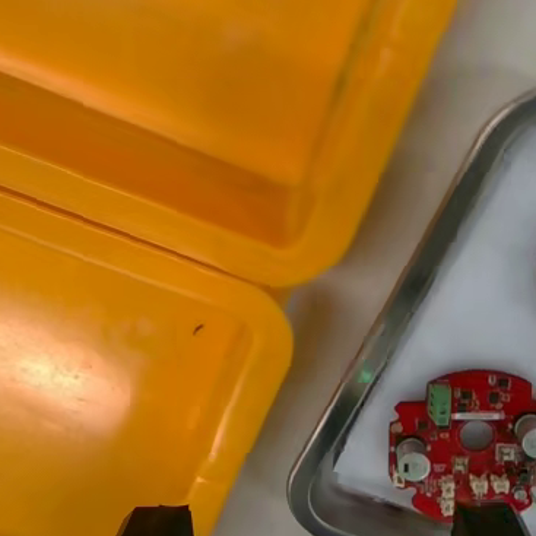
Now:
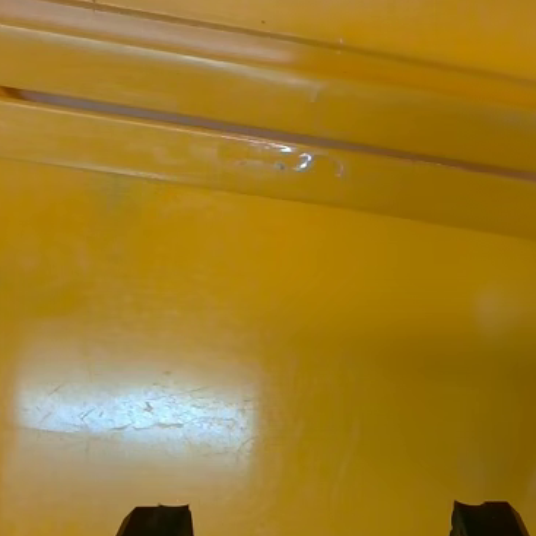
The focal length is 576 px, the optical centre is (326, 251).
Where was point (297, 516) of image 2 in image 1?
out of view
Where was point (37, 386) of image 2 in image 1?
out of view
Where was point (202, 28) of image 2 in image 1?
out of view
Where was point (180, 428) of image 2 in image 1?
out of view
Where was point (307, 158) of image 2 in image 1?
out of view
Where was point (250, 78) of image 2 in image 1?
out of view
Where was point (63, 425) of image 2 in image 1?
out of view
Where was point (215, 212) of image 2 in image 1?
out of view
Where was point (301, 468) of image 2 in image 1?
out of view
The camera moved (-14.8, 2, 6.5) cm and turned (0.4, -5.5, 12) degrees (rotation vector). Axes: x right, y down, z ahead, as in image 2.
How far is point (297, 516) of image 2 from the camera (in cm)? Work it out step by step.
In image 1: out of view, so can't triangulate
Depth by eye: about 26.4 cm
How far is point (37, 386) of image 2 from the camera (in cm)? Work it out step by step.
In image 1: out of view, so can't triangulate
Depth by eye: about 24.1 cm
